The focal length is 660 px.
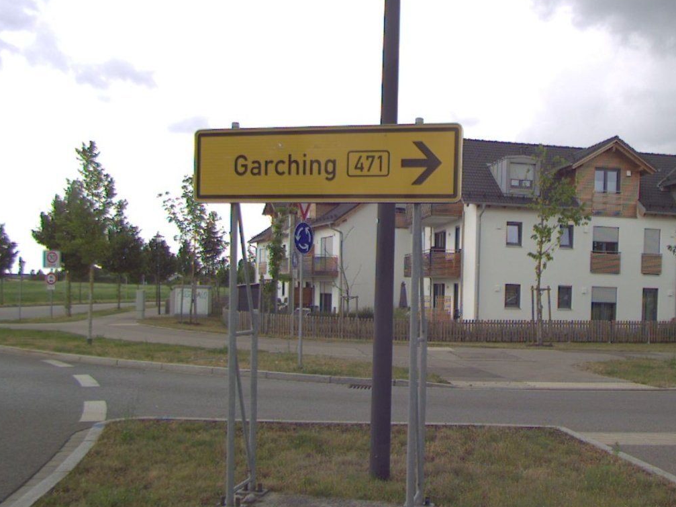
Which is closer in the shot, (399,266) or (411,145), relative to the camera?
(411,145)

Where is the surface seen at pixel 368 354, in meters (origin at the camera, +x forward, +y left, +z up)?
(17.10, -0.81, -2.51)

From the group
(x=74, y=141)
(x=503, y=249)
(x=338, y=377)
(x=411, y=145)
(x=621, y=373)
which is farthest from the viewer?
(x=503, y=249)

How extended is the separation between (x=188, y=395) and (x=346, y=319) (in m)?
4.27

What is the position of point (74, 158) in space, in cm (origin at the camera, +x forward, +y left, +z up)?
(1903, 711, 246)

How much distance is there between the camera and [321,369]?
39.1 ft

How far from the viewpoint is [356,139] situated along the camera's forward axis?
13.5ft

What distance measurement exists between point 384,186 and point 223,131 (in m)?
1.12

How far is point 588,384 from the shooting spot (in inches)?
449

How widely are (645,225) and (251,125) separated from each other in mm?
32231

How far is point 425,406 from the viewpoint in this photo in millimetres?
8714

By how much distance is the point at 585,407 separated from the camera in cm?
874

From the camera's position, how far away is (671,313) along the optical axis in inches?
1259

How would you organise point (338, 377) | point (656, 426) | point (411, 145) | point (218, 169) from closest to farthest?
point (411, 145), point (218, 169), point (656, 426), point (338, 377)

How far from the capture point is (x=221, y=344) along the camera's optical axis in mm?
18170

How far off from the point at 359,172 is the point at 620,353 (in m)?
16.2

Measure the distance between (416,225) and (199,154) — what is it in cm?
3902

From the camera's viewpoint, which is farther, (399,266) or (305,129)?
(399,266)

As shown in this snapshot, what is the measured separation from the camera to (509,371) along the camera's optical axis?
13315 millimetres

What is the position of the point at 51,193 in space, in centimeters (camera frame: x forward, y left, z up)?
(3544, 1440, 283)

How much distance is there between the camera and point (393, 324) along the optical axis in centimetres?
2651

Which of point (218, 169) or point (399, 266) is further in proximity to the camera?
point (399, 266)

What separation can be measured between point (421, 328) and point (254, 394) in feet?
58.9
